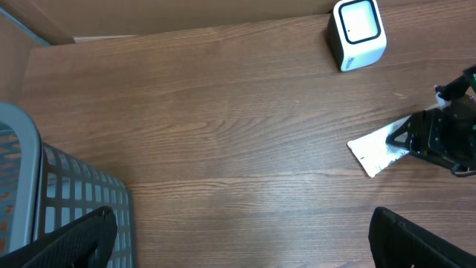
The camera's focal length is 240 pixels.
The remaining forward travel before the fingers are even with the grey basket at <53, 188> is 14.3 cm.
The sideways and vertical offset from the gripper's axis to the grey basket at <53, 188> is 20.8 cm to the left and 10.0 cm down.
